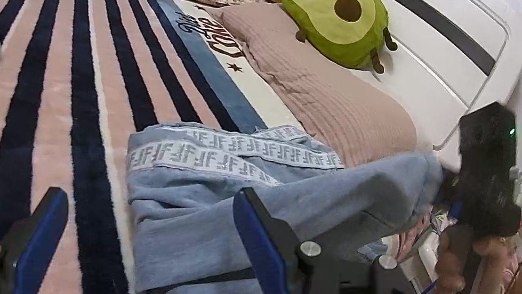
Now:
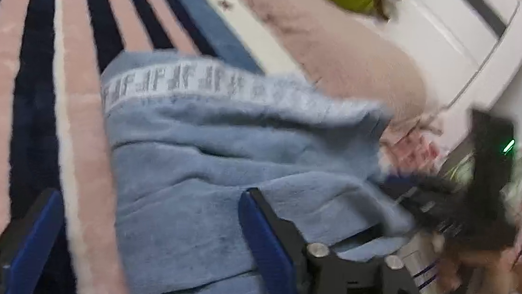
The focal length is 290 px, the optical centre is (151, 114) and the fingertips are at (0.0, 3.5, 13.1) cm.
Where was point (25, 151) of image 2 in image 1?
[85, 190]
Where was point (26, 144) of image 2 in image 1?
[85, 185]
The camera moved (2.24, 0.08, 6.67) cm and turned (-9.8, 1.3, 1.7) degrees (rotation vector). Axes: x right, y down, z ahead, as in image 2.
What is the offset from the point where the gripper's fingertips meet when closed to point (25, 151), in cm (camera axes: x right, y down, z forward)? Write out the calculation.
Match in image 1: (85, 190)
Lens distortion: too large to triangulate
Depth by eye ≈ 17.7 cm
Right of the camera ≈ -8.3 cm
Down from the camera ≈ 2.4 cm
Offset = (right, down, depth) − fingertips = (-8.3, 2.4, 17.7) − (0.0, 3.5, 13.1) = (-8.3, -1.1, 4.6) cm
If I closed now, would that point be between the fingertips? no
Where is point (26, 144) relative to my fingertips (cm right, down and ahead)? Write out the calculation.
Match in image 1: (85, 185)
Lens distortion: too large to triangulate
Depth by eye ≈ 18.0 cm
Right of the camera ≈ -8.3 cm
Down from the camera ≈ 2.0 cm
Offset = (right, down, depth) − fingertips = (-8.3, 2.0, 18.0) − (0.0, 3.5, 13.1) = (-8.3, -1.5, 4.9) cm
If I closed now, would that point be between the fingertips? no
